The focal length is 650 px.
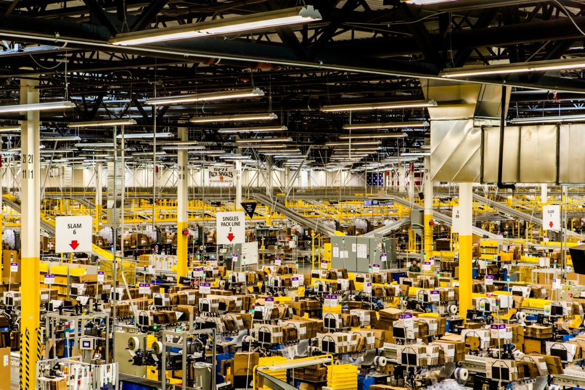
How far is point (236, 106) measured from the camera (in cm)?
1864

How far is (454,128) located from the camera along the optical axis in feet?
34.8

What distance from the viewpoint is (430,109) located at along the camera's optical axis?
1137 cm

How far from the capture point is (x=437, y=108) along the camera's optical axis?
11.2 metres

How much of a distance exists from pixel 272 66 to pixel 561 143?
4.90m

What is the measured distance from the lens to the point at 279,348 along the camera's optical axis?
49.5 ft

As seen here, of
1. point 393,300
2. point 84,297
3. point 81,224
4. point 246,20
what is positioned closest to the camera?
point 246,20

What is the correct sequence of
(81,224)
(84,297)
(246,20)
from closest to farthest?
1. (246,20)
2. (81,224)
3. (84,297)

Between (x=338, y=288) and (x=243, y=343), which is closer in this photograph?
(x=243, y=343)

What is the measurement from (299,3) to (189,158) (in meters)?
31.9

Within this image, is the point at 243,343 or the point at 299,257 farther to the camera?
the point at 299,257

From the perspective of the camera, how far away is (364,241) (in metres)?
25.6

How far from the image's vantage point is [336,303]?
16.6m

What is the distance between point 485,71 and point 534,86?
2.24 metres

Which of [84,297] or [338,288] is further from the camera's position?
[338,288]

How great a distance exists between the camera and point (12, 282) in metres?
23.2

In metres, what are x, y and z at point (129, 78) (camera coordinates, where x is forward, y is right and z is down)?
(15.70, -3.95, -2.83)

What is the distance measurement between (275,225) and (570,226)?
1987cm

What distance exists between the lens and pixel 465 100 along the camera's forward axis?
1100 centimetres

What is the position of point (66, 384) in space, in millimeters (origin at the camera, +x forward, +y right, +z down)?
(10258, -3582, 3005)

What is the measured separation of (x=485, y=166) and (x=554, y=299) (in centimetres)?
1172

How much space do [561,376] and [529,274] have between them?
1430cm

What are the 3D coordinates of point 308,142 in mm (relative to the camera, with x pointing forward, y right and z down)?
(28156, 677, -2283)
